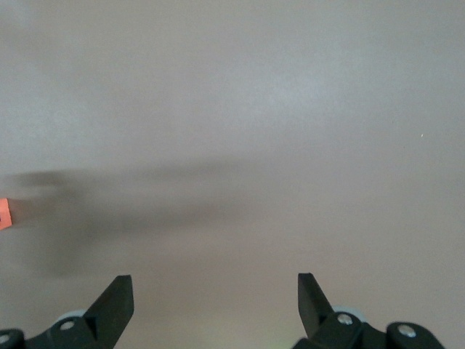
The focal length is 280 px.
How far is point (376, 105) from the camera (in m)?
0.559
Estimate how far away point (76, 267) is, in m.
0.656
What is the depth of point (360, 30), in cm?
53.4
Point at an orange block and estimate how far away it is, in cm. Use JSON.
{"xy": [5, 214], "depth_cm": 62.7}
